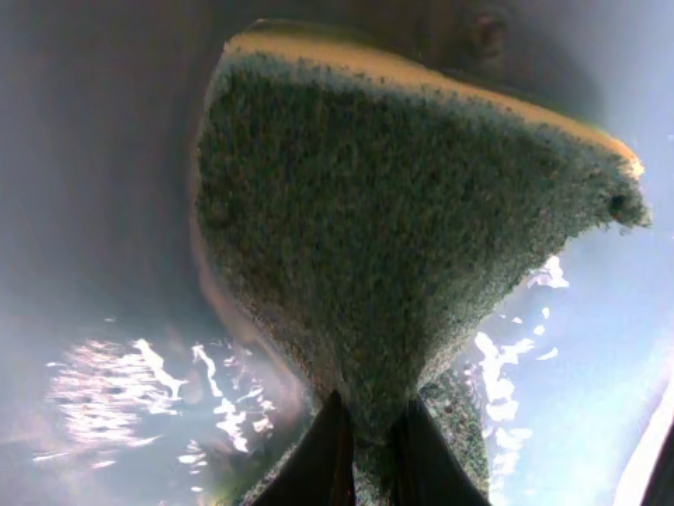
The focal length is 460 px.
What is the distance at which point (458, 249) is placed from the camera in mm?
76

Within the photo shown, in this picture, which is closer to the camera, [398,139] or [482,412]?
[398,139]

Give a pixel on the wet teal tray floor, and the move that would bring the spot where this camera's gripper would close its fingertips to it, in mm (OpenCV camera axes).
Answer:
[47,211], offset (-56, -41, -13)

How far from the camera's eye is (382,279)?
76 millimetres

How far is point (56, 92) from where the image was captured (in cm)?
7.4

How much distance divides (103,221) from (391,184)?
5.1 cm

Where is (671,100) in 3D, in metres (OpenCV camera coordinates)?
(0.061, -0.028, 0.078)

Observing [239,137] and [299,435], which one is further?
[299,435]

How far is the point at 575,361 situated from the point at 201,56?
4.04 inches

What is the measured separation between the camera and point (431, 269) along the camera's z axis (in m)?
0.076

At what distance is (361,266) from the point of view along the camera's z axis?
0.076 metres

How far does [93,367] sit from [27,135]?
48mm

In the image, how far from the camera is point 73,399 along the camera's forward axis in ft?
0.332

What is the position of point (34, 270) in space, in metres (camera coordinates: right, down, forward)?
(-0.055, 0.003, 0.087)

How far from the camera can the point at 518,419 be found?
0.372 ft

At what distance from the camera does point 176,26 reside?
7.1 centimetres

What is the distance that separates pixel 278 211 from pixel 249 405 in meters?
0.051
